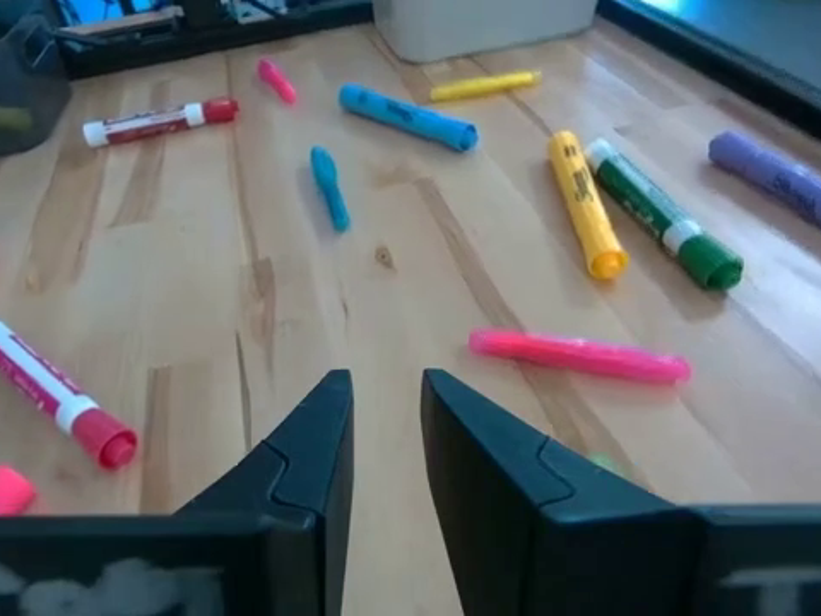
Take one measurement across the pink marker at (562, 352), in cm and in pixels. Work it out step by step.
Actual size: about 9.0 cm
Opposite edges: (469, 337), (690, 374)
Size in the image = sqrt((690 - 469)^2 + (374 - 337)^2) = 224 px
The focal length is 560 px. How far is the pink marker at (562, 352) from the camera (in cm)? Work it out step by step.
Depth = focal length * actual size / size in the image = 560 * 9.0 / 224 = 22.5 cm
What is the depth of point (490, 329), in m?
0.26
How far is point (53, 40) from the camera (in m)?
0.49
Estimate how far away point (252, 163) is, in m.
0.40
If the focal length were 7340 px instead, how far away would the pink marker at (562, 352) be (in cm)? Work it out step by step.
Depth = focal length * actual size / size in the image = 7340 * 9.0 / 224 = 294.9 cm
